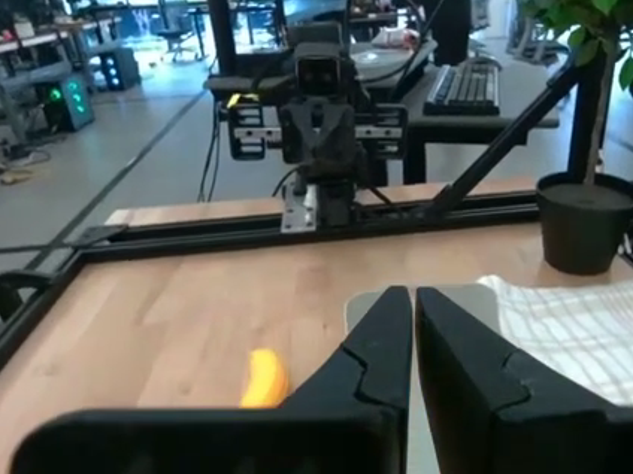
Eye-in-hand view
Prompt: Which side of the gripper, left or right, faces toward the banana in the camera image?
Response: Left

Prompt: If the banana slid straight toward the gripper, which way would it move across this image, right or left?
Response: Right

